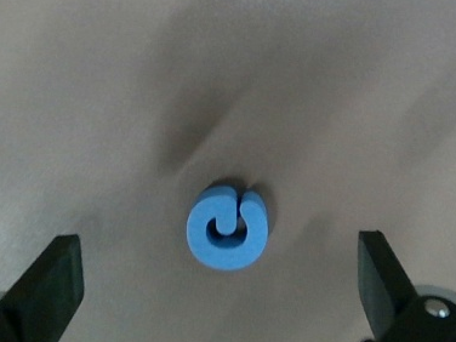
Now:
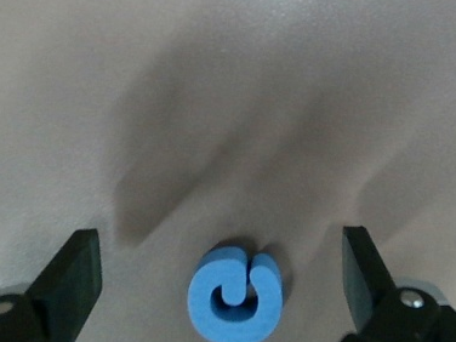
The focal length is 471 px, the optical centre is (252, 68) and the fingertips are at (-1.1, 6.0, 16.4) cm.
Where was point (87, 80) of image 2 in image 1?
[95, 41]
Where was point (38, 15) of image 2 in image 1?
out of view
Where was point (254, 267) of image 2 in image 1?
[243, 202]
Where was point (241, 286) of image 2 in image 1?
[232, 219]
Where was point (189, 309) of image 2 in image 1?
[188, 239]
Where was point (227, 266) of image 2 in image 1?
[220, 201]
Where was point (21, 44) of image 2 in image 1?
[33, 10]
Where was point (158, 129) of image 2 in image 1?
[159, 84]
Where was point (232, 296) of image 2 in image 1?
[224, 227]
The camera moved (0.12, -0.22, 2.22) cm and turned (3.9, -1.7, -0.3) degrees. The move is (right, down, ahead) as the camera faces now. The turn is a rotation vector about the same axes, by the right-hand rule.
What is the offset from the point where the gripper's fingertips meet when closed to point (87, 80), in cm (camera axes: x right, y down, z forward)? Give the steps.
Same point in image 1: (95, 41)
Lens distortion: small
With the camera's turn undone = (95, 41) rotated by (-3.9, 1.7, 0.3) degrees = (111, 72)
Disparity in x = 111 − 87 = 24 px
Pixels from centre = 111 − 252 = -141 px
Depth = (focal length × move right − pixels from centre × move ahead) ÷ disparity = (471 × 0.12 − (-141) × 2.22) ÷ 24 = (56.52 − (-313.02)) ÷ 24 = 369.54 ÷ 24 = 15.4 cm
Right of the camera = (x − centre x) × depth ÷ focal length = (87 − 252) × 15.4 ÷ 471 = -5.4 cm
Down from the camera = (y − centre y) × depth ÷ focal length = (80 − 68) × 15.4 ÷ 471 = 0.4 cm
From the fingertips = (right, down, depth) − fingertips = (-5.4, 0.4, 15.4) − (-1.1, 6.0, 16.4) = (-4.3, -5.6, -1.0) cm
Is that point where the fingertips would close? no
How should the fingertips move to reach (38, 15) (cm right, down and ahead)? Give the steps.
Same point in image 1: out of view, so can't triangulate
Depth ≈ 15.4 cm
Right of the camera = (x − centre x) × depth ÷ focal length = (38 − 252) × 15.4 ÷ 471 = -7.0 cm
Down from the camera = (y − centre y) × depth ÷ focal length = (15 − 68) × 15.4 ÷ 471 = -1.7 cm
From the fingertips = (right, down, depth) − fingertips = (-7.0, -1.7, 15.4) − (-1.1, 6.0, 16.4) = (-5.9, -7.7, -1.0) cm
Is that point where the fingertips would close? no
